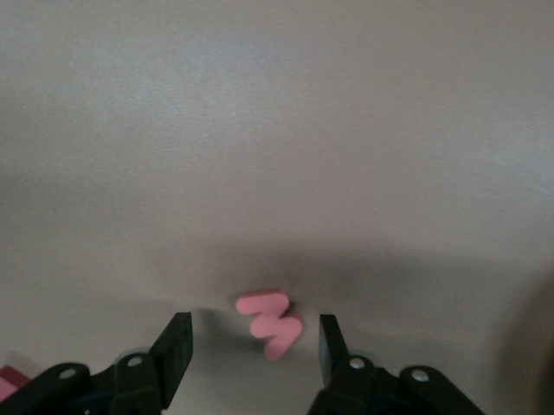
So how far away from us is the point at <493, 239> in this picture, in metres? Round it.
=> Close to 0.17 metres.
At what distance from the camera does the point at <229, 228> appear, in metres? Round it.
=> Roughly 0.17 metres from the viewpoint.
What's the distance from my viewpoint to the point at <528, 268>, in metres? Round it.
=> I'd say 0.17 metres.
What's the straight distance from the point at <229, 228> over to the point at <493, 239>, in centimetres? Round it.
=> Somewhere around 14 centimetres.
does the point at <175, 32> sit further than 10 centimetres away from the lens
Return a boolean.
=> true
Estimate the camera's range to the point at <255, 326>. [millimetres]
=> Roughly 169 millimetres.
